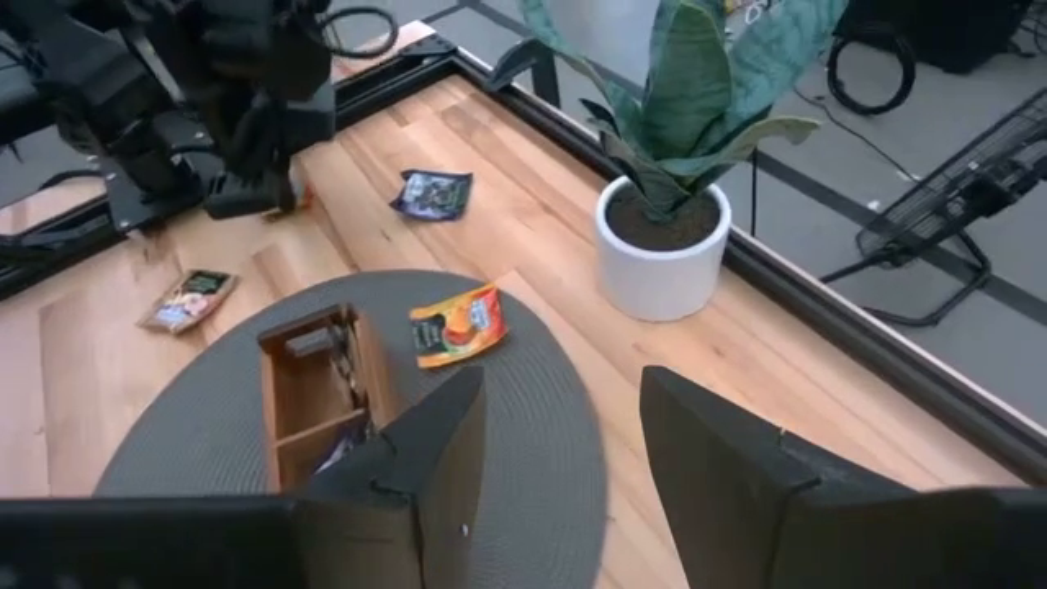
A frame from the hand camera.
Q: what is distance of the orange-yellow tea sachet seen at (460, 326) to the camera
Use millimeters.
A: Roughly 427 mm.
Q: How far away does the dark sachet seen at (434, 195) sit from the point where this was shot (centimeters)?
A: It's roughly 53.2 cm from the lens.
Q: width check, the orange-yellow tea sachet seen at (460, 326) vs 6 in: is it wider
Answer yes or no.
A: No.
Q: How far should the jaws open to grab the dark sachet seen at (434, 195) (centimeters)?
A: Just about 6.6 cm.
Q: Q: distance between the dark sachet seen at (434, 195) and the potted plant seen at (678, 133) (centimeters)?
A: It comes to 28.4 cm.
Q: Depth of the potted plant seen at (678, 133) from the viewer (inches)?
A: About 12.2 in.
